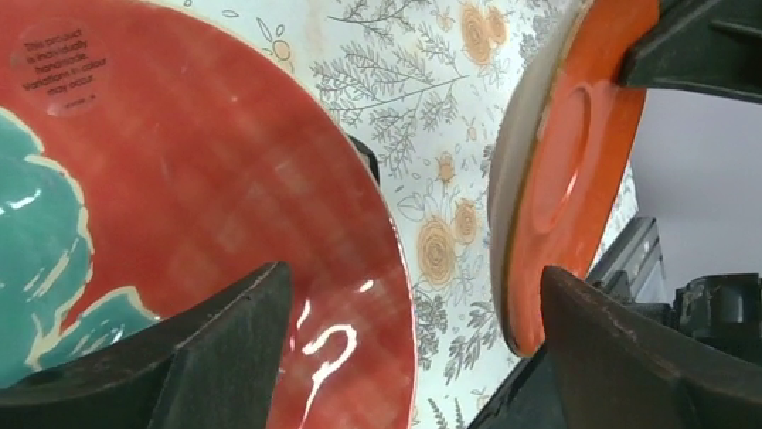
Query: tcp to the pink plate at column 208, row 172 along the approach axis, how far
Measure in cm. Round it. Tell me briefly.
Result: Something like 4 centimeters.
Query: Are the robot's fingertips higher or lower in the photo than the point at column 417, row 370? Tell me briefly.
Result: The robot's fingertips are higher in the photo.
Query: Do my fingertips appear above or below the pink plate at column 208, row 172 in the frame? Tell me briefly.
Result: The fingertips appear below the pink plate at column 208, row 172 in the frame.
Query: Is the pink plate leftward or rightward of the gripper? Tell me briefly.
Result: Looks like left.
